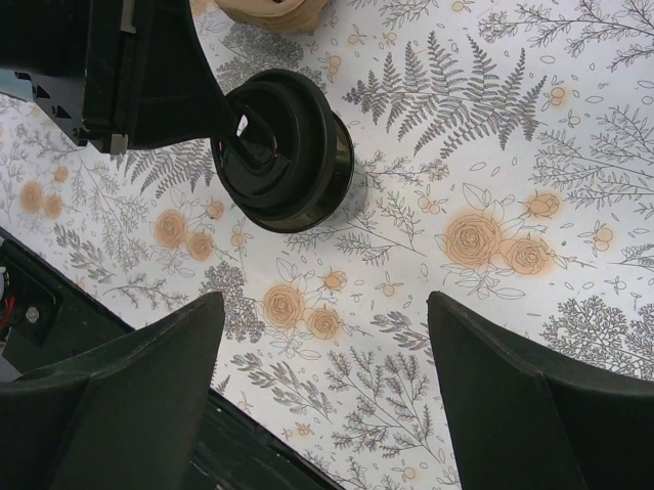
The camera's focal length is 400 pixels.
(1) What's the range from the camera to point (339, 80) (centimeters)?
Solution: 35.5 centimetres.
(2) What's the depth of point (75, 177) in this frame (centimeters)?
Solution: Its depth is about 46.1 centimetres.
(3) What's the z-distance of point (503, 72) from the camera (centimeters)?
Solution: Looks like 31.0 centimetres.
